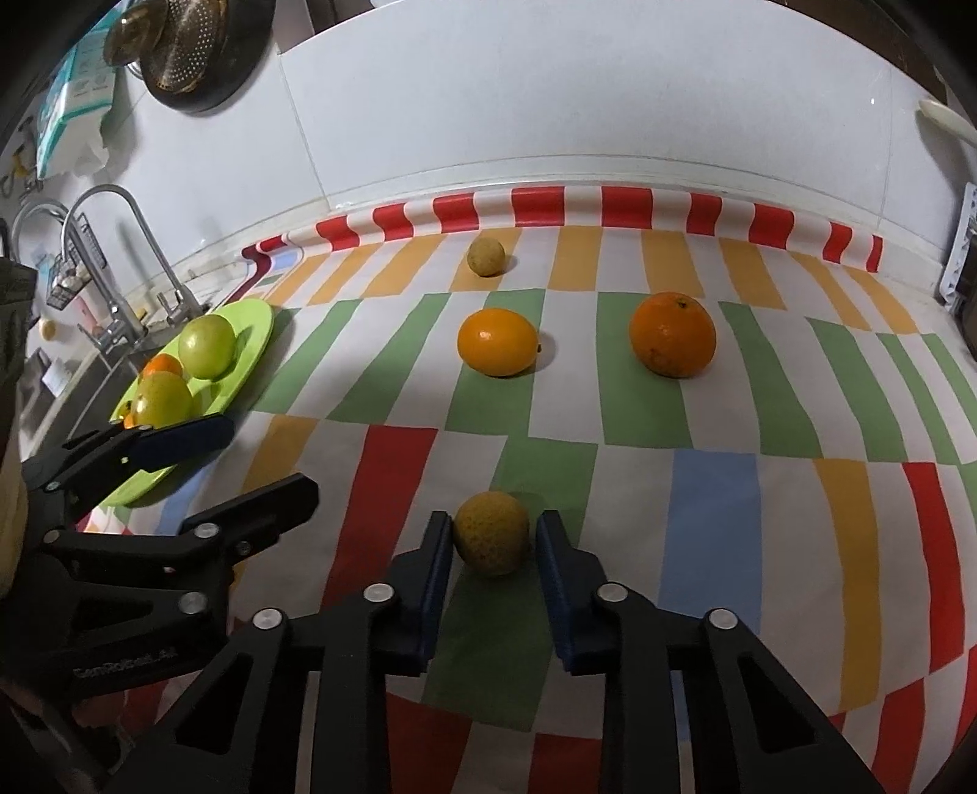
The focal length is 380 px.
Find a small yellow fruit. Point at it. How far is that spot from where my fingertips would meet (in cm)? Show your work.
Where the fingertips would meet: pixel (496, 524), depth ≈ 12.9 cm
Small yellow fruit: pixel (491, 535), depth ≈ 10.6 cm
Forward = object depth - fingertip depth = 10.6 - 12.9 = -2.3 cm
Right of the fingertips ≈ -0.2 cm
Down from the fingertips ≈ -0.3 cm
Straight-line distance = √(forward² + right² + down²) = √((-2.3)² + (-0.2)² + (-0.3)²) = 2.3 cm
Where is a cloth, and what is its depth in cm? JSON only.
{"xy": [708, 488], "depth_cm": 12.7}
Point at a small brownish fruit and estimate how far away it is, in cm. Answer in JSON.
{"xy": [486, 255], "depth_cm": 23.7}
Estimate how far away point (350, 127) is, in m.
0.260
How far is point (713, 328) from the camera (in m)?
0.148
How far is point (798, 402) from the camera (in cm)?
14.2
